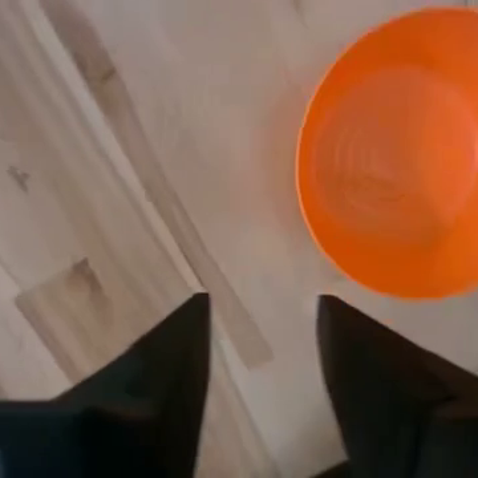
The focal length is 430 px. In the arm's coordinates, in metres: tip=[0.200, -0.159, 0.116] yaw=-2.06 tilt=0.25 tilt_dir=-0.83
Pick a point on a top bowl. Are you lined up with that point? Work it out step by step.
Top bowl: pixel (434, 145)
Spot straight below the gripper: (233, 252)
Offset right in the image ≈ 0.109 m
Offset up in the image ≈ 0.057 m
Image right, in the arm's axes = (cos(yaw), sin(yaw)) = (cos(-2.06), sin(-2.06)) = (-0.470, -0.883)
Image up, in the arm's axes = (-sin(yaw), cos(yaw)) = (0.883, -0.470)
Move = offset right · image right + offset up · image up = 0.109 · (-0.470, -0.883) + 0.057 · (0.883, -0.470) = (-0.001, -0.123) m
New position = tip + move = (0.200, -0.159) + (-0.001, -0.123) = (0.199, -0.282) m
Length of the move = √((-0.001)² + (-0.123)²) = 0.123 m
Lined up (within 0.02 m)? 0.123 ≥ 0.02, so no
